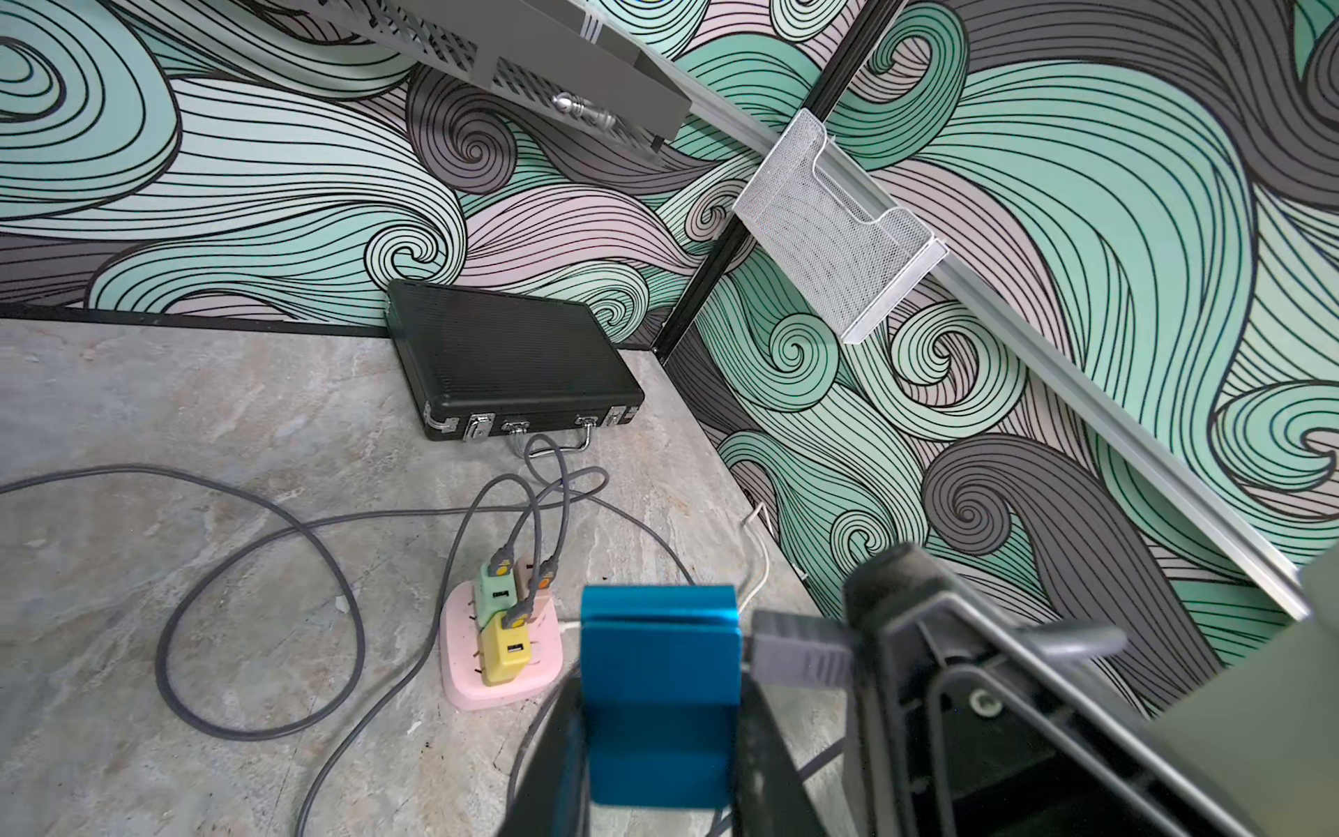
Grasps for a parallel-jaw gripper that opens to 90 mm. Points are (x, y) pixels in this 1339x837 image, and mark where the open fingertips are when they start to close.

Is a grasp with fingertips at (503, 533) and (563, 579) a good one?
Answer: Yes

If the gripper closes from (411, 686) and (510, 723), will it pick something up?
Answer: No

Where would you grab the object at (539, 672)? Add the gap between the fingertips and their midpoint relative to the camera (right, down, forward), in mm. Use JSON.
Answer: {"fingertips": [[475, 551], [522, 546]], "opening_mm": 39, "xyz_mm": [-133, 94, 388]}

